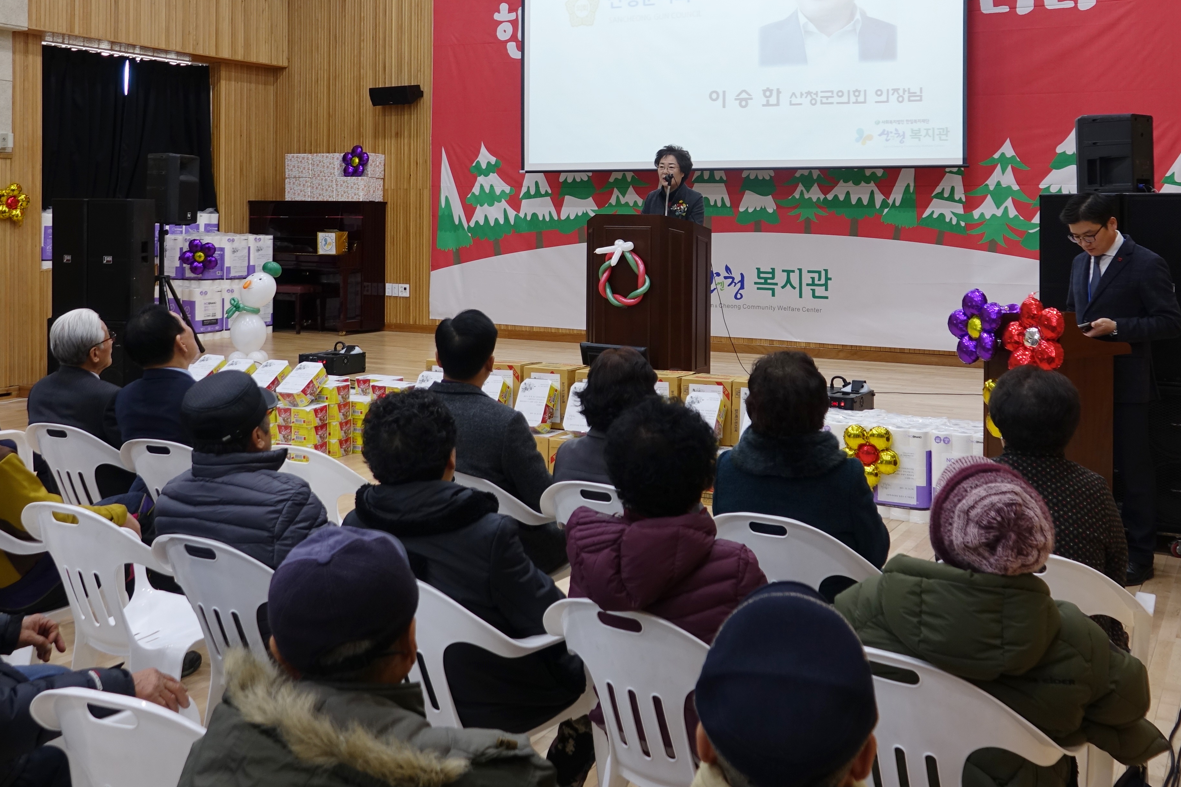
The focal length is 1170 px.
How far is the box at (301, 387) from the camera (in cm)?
770.0
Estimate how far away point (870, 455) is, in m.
6.09
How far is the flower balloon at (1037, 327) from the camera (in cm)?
472.0
